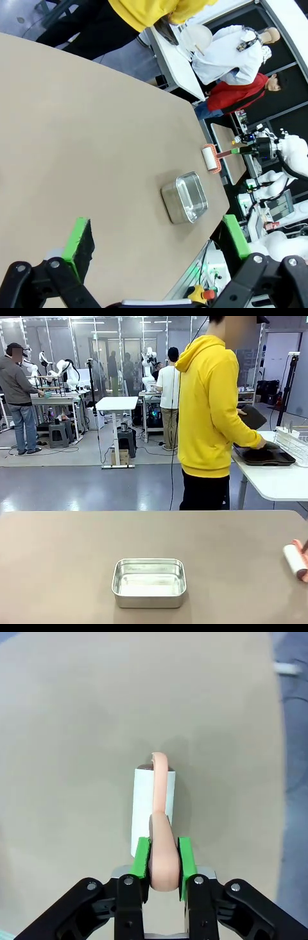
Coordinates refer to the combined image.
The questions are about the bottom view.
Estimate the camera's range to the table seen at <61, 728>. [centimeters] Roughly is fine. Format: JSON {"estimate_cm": 30}
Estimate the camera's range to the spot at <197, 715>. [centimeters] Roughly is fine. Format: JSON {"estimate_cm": 27}
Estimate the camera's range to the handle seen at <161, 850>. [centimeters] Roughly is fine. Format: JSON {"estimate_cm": 13}
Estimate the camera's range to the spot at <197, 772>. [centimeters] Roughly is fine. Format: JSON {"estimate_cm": 28}
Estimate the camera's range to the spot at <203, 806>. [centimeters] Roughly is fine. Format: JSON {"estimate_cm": 28}
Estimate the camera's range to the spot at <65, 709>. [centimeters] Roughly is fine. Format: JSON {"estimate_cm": 30}
